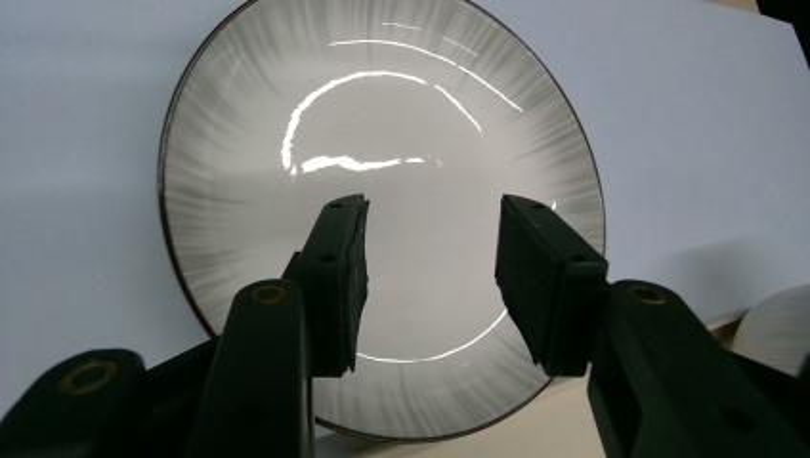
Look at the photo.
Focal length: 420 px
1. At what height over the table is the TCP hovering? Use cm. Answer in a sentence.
The drop is 6.7 centimeters.
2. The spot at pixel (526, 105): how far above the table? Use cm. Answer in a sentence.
It's 2.0 centimeters up.
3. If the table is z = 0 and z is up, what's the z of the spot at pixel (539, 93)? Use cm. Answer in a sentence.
It's 2.6 centimeters up.
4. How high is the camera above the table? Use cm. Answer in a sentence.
The camera is at 16.6 centimeters.
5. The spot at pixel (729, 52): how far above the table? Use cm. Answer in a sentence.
Its height is 0.0 centimeters.
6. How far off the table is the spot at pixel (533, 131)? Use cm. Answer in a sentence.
It's 1.8 centimeters up.
